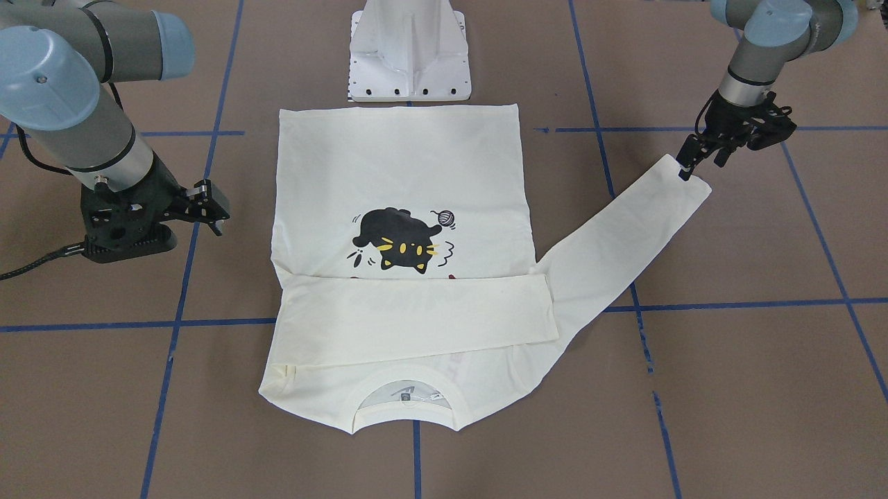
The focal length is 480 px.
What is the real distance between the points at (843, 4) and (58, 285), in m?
1.36
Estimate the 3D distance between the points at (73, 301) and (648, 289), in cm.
101.0
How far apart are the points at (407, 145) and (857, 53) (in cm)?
112.3
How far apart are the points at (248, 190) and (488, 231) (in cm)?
46.9
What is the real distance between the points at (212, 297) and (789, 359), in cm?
101.2
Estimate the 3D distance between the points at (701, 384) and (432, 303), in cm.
47.5
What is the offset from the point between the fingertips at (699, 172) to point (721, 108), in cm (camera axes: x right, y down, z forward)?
-3.4, -8.6, -13.4
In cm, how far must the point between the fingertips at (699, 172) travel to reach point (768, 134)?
17.2
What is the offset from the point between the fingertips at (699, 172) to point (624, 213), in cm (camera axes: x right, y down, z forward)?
-15.6, 8.3, -1.8
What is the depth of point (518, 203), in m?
0.93
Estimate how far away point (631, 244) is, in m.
0.91
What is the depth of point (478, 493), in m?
0.72
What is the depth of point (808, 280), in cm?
89.7
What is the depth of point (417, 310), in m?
0.83
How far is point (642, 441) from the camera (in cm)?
76.2
